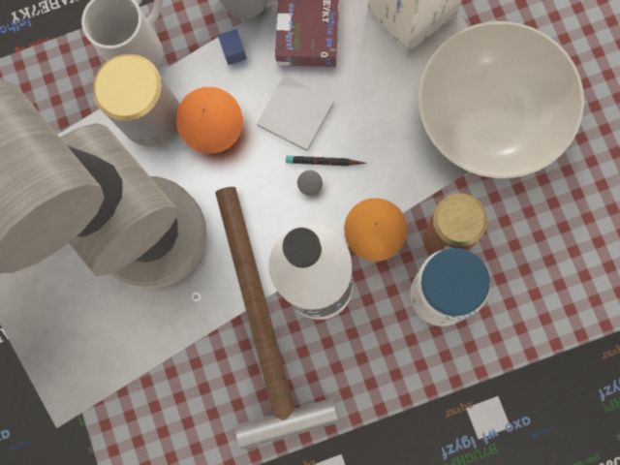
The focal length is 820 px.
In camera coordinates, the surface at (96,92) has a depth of 874 mm.
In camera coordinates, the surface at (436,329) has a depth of 922 mm.
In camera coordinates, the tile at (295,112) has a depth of 962 mm.
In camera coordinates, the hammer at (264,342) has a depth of 904 mm.
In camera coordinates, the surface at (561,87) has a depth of 927 mm.
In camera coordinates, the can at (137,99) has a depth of 870 mm.
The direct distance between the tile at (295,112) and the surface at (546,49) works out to 291 mm.
